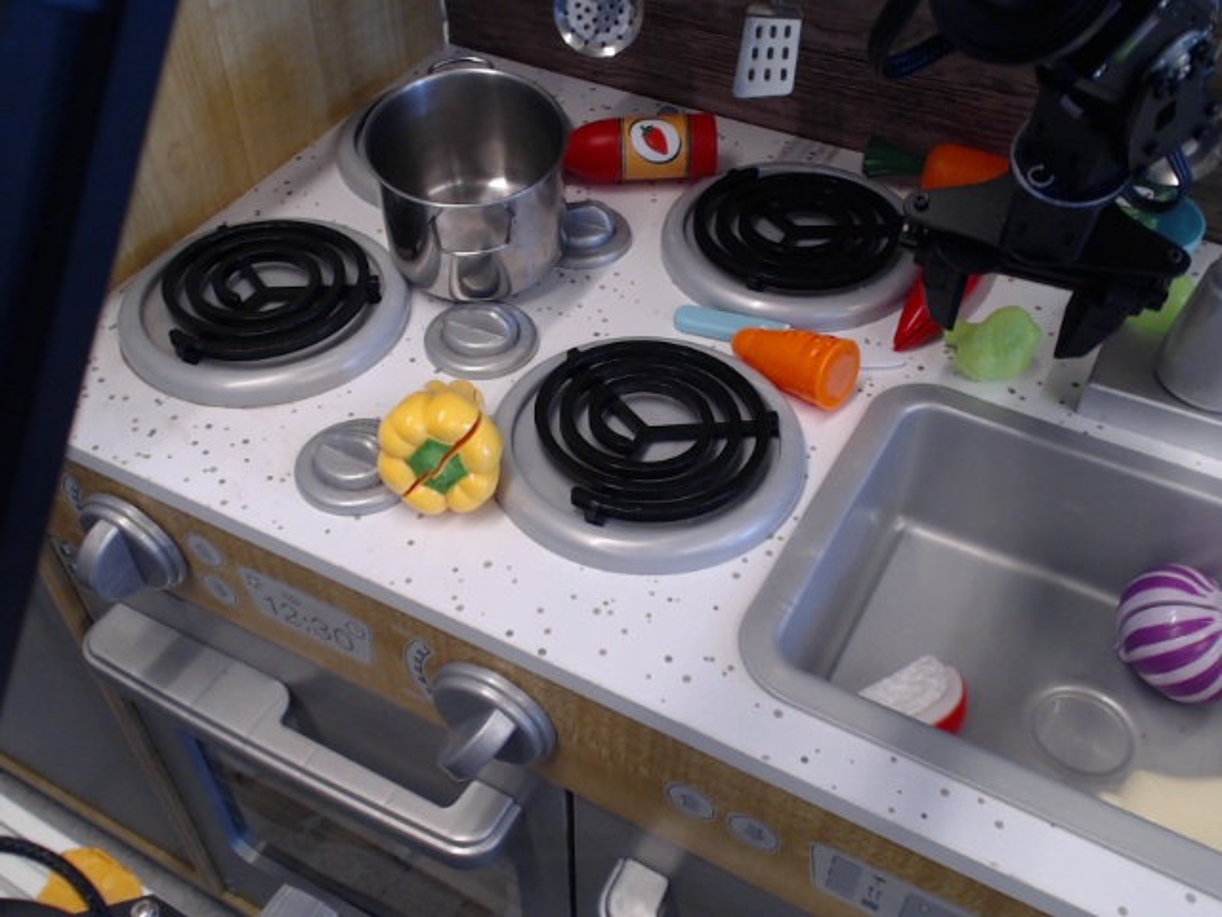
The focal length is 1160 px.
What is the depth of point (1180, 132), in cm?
36.9
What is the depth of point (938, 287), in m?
0.47
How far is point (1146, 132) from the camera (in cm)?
35.1
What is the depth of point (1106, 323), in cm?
45.0
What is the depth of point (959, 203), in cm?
44.5
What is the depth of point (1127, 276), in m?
0.44
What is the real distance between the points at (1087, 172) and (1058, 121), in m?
0.02
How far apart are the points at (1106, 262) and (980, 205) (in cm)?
5.1
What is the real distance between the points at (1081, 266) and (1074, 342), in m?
0.05
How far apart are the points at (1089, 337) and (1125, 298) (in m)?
0.03
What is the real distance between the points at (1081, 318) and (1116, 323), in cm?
1.4
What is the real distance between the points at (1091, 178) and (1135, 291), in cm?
7.7
